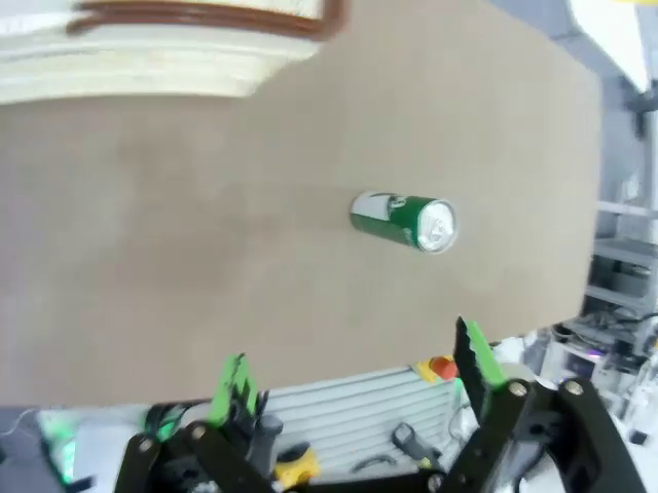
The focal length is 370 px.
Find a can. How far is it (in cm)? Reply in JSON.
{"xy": [422, 223], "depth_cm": 33.4}
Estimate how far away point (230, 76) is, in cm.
27.7
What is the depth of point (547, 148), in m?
0.606
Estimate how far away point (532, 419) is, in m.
0.093
